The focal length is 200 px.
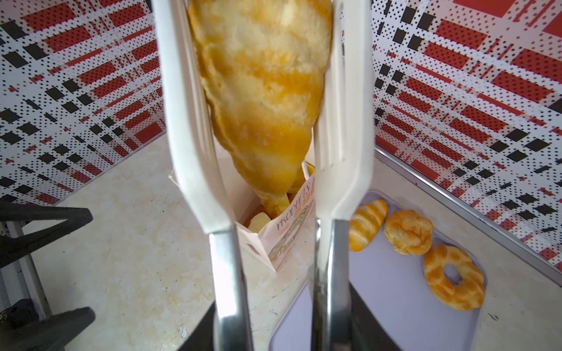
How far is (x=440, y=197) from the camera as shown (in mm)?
483

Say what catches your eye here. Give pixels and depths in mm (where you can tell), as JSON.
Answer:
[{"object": "bun", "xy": [407, 232], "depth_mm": 378}, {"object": "small croissant", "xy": [366, 223], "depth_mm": 399}, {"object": "ring", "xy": [453, 276]}]

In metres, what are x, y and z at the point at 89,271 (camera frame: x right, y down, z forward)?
(-0.397, 0.190, 0.399)

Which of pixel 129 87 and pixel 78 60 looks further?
pixel 129 87

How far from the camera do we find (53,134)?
44.0cm

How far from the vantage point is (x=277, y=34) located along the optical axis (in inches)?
2.97

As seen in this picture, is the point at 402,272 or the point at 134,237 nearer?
the point at 402,272

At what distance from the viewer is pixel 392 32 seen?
0.378 m

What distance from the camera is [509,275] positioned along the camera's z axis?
1.277ft

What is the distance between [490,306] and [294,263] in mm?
369

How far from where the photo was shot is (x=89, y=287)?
0.385m

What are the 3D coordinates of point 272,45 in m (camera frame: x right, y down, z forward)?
(-0.005, -0.046, 0.077)

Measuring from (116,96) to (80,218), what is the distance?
42.2cm

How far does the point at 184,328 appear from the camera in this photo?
35.4 cm

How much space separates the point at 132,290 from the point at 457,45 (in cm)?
71.5

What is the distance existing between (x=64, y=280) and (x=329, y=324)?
0.582 meters

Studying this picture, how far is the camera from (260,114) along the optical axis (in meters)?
0.085

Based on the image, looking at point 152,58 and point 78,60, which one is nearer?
point 78,60
